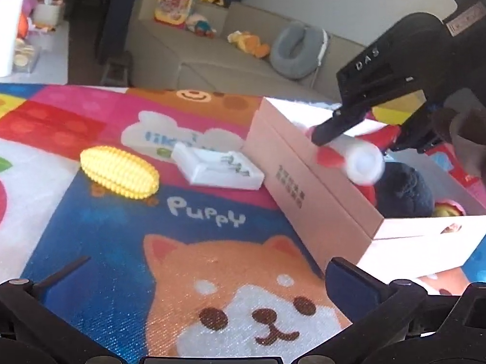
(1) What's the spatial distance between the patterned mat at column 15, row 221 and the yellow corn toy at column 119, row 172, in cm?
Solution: 8cm
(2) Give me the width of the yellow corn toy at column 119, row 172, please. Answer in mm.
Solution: 31mm
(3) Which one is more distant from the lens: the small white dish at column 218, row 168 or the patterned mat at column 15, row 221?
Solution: the small white dish
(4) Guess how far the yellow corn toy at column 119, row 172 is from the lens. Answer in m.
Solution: 0.25m
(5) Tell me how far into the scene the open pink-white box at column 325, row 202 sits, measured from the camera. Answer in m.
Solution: 0.25m
